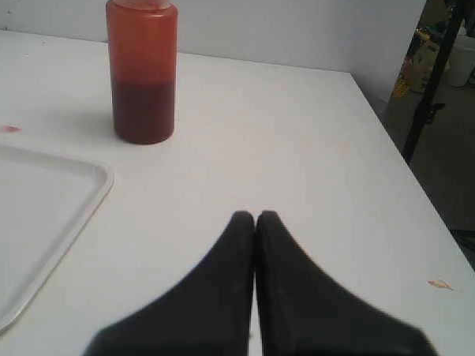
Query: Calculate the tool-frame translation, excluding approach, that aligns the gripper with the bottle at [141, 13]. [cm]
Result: left 9.6 cm / up 6.7 cm
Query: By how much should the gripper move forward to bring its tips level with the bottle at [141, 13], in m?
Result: 0.279 m
